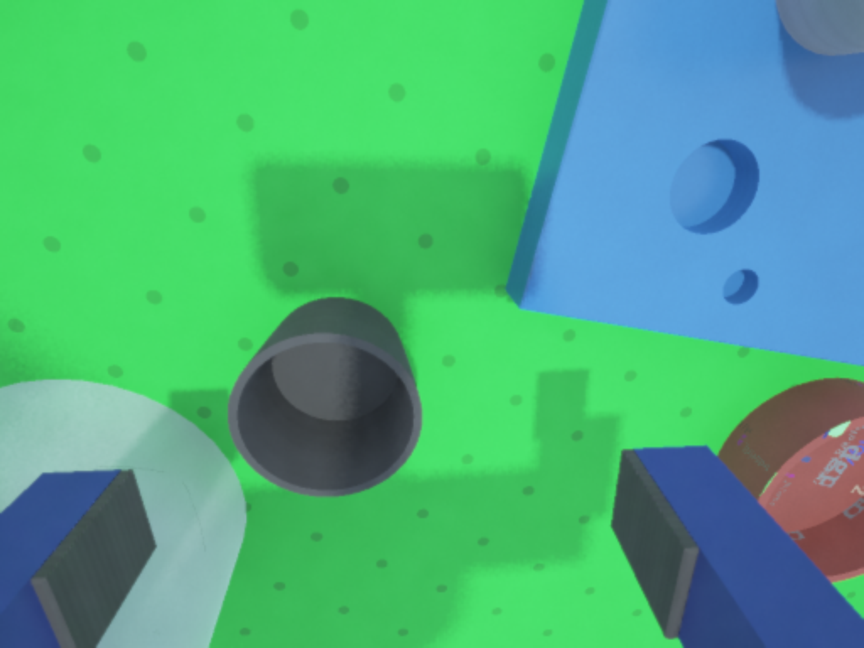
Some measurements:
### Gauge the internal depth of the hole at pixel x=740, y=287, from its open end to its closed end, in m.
0.006 meters

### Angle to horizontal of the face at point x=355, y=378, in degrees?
0 deg

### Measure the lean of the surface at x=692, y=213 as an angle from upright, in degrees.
90 deg

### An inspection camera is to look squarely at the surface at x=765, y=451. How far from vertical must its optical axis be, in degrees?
89 deg

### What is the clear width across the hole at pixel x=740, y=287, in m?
0.009 meters

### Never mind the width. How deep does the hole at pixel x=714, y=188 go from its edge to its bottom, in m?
0.009 meters

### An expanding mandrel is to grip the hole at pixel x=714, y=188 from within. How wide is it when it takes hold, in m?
0.021 meters

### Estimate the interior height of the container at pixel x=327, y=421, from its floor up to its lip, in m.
0.026 meters

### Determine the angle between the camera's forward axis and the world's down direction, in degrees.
23 deg

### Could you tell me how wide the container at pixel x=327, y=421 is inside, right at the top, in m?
0.038 meters

